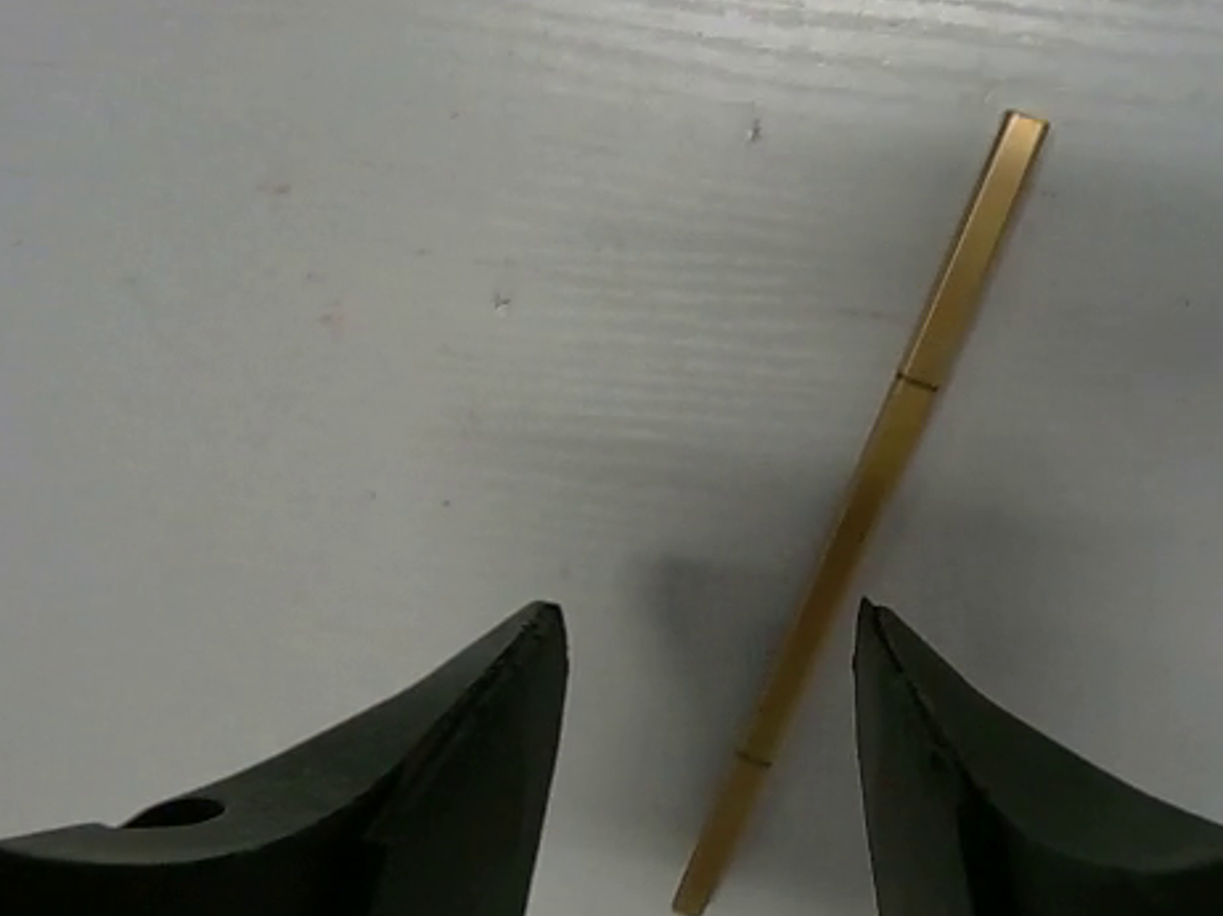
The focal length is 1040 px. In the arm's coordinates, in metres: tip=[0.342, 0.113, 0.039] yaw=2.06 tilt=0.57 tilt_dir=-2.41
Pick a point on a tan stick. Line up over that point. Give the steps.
Tan stick: pixel (967, 268)
Spot straight below the gripper: (741, 559)
Error right in the picture ≈ 0.034 m
Error up in the picture ≈ 0.049 m
Picture right, in the arm's axes = (cos(yaw), sin(yaw)) = (cos(2.06), sin(2.06)) = (-0.470, 0.883)
Picture up, in the arm's axes = (-sin(yaw), cos(yaw)) = (-0.883, -0.470)
Move = error right × picture right + error up × picture up = 0.034 × (-0.470, 0.883) + 0.049 × (-0.883, -0.470) = (-0.059, 0.007) m
Goal = tip + move = (0.342, 0.113) + (-0.059, 0.007) = (0.283, 0.120) m
Distance to move = √((-0.059)² + 0.007²) = 0.059 m
Lined up before the move (within 0.02 m)? 0.059 ≥ 0.02, so no
